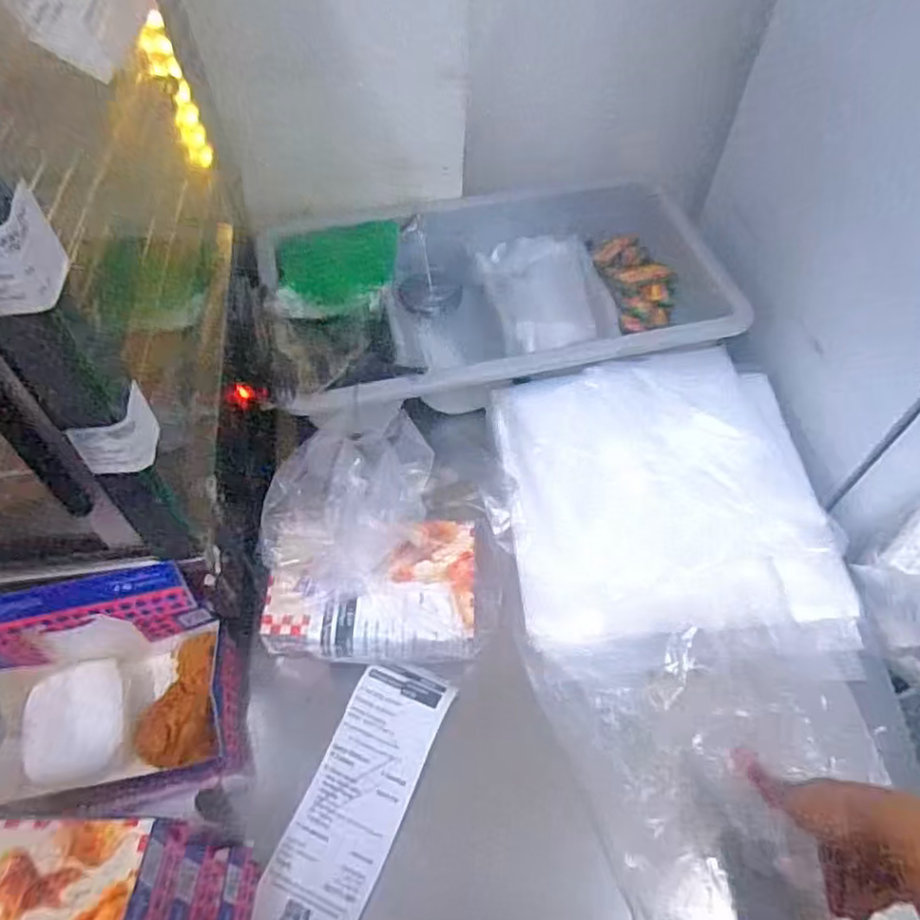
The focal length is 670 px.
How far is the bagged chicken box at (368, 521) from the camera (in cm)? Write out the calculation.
Endpoints: (396, 408), (396, 663)
Real size ≈ 21.1 cm
Size in the image = 663 - 408 = 255 px
Distance = focal length * real size / size in the image = 670 * 21.1 / 255 = 55.4 cm
